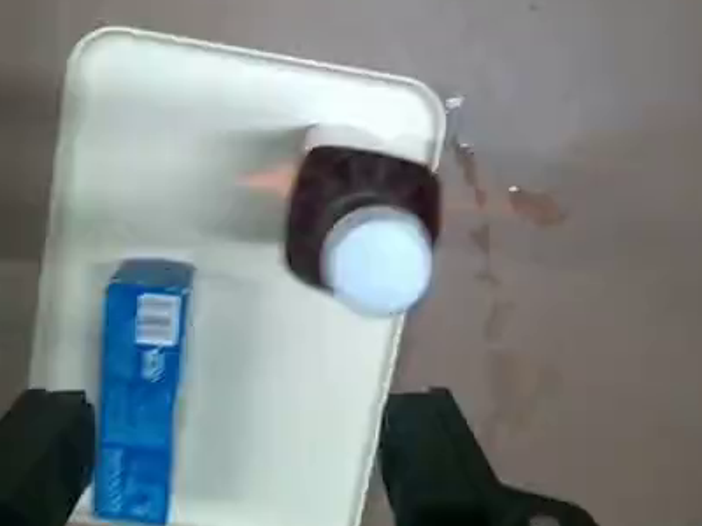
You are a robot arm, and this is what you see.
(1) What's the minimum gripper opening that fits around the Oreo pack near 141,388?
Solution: About 5.3 centimeters
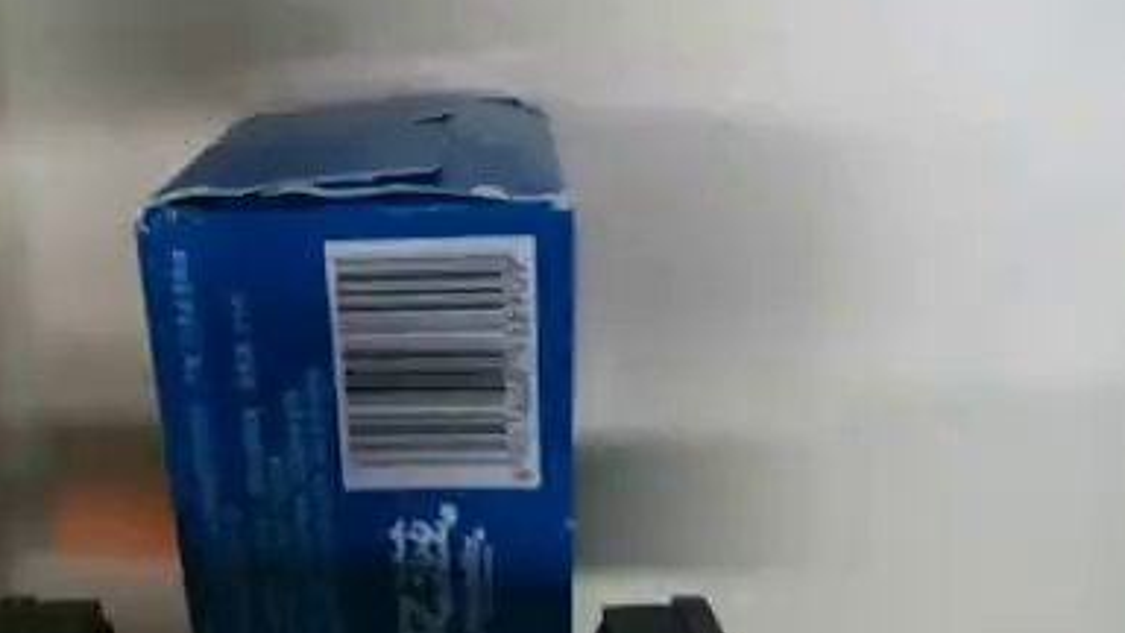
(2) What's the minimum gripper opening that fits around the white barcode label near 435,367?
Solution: About 2.5 centimeters
